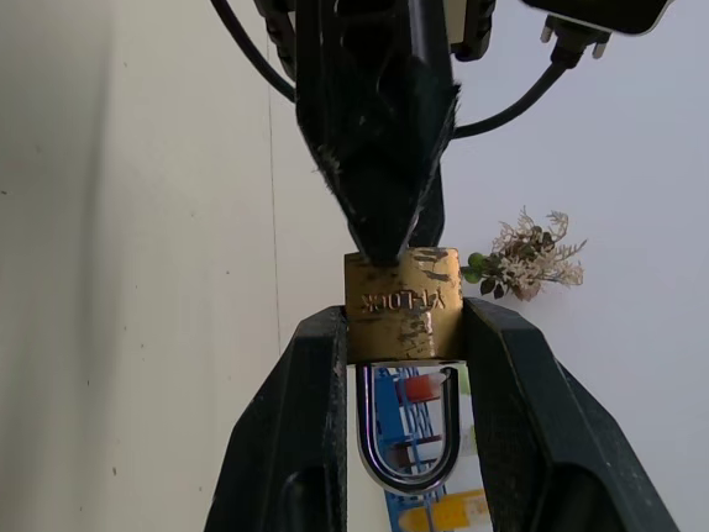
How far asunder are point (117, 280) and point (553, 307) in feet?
2.127

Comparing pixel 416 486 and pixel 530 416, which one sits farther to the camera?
pixel 416 486

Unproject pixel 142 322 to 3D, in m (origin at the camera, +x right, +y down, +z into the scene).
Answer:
(-0.105, 0.028, 0.239)

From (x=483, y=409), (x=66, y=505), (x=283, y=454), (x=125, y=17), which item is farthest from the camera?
(x=125, y=17)

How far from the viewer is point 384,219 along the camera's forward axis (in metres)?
0.100

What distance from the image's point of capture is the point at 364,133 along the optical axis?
0.292 ft

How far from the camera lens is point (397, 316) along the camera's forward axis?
9.7 cm

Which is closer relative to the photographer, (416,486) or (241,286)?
(416,486)

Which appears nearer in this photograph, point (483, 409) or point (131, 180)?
point (483, 409)

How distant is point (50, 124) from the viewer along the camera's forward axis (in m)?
0.219

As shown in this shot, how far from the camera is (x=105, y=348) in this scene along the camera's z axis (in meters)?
0.211

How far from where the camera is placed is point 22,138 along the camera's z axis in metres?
0.200

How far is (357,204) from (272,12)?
0.233 ft

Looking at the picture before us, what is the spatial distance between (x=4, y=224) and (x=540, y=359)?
0.195 meters

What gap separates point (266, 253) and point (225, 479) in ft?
1.156

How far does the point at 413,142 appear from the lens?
9.0 centimetres

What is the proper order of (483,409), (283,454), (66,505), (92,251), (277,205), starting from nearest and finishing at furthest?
(283,454), (483,409), (66,505), (92,251), (277,205)

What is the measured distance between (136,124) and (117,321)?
125mm

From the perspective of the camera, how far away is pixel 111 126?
0.853ft

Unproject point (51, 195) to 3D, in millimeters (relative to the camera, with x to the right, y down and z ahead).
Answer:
(-130, -30, 207)

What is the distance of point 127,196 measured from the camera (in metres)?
0.257

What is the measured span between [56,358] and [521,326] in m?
0.179

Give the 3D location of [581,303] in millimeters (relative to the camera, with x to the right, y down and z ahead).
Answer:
(337, 55, 720)
